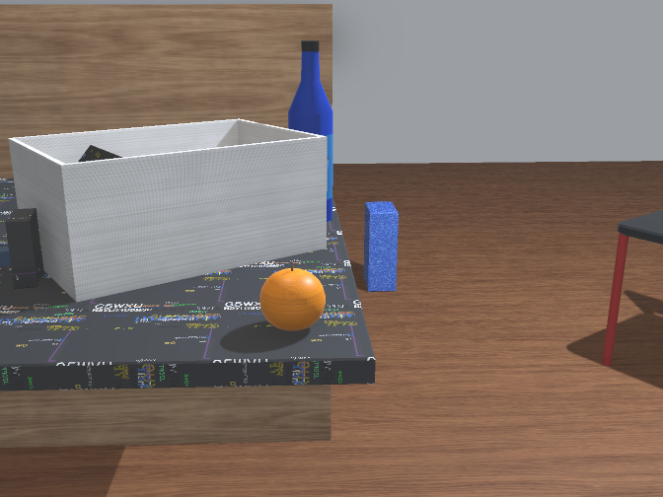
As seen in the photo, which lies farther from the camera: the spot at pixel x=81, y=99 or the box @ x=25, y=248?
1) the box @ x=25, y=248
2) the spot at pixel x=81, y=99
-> 2
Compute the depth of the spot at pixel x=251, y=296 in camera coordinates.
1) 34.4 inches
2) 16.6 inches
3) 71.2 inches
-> 1
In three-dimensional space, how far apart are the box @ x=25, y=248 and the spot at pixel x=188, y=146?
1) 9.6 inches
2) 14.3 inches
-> 2
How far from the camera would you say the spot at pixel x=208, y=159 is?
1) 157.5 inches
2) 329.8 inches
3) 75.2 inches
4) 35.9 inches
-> 4
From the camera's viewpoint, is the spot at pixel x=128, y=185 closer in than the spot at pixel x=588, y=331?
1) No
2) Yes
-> 2
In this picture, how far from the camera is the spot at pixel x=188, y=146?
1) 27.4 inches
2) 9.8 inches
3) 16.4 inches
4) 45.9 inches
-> 4
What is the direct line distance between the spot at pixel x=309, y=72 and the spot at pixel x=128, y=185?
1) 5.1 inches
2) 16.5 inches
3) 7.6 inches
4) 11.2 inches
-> 2
